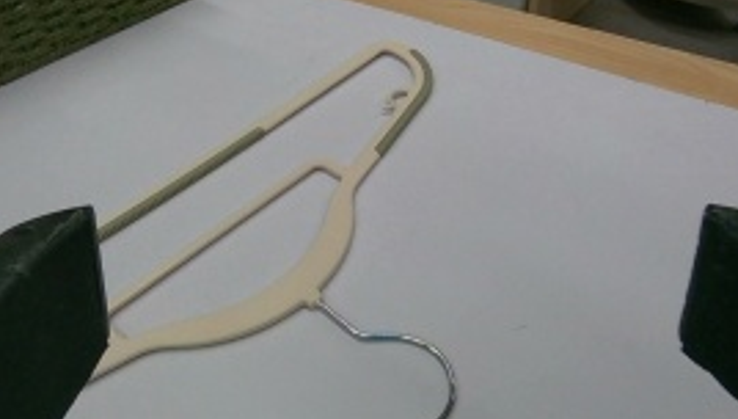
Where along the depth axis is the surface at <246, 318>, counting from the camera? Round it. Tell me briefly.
Looks like 11 in.

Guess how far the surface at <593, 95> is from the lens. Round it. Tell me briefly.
15 in.

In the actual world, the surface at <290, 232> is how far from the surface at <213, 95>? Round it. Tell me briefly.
Around 6 in.

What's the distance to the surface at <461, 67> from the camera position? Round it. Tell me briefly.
17 in or so.

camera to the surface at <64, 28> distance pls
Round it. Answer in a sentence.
It's about 18 in away.

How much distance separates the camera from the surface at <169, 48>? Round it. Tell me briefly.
18 in or so.

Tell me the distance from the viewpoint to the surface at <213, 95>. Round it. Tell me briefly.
16 in or so.

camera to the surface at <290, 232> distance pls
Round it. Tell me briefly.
Roughly 12 in from the viewpoint.

